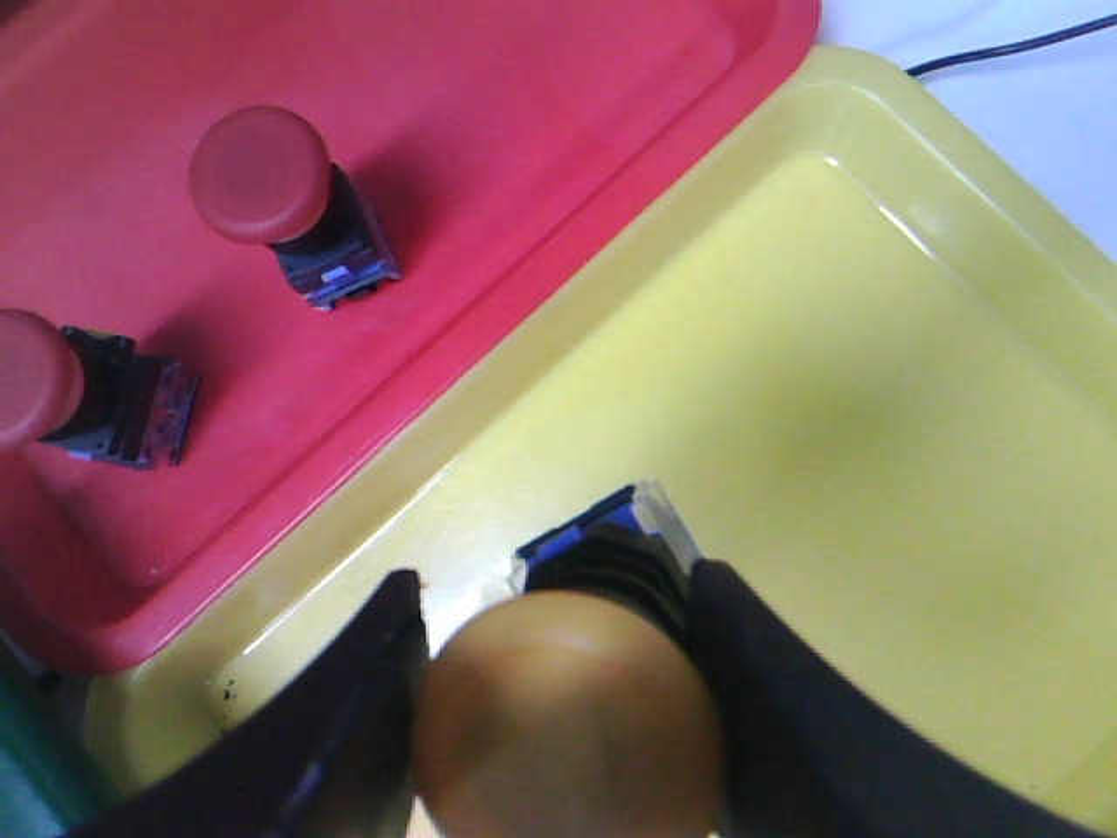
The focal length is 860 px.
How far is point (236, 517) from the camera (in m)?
0.298
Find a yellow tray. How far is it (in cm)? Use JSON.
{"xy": [910, 402], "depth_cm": 28.7}
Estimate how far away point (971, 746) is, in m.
0.269
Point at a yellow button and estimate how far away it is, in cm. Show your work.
Pixel: (571, 707)
Opposite edges: (418, 714), (716, 714)
Size in the image = 716 - 418 = 298 px
Actual size ≈ 3.2 cm
Distance from the camera = focal length × actual size / size in the image = 860 × 3.2 / 298 = 9.2 cm
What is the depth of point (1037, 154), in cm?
29.8
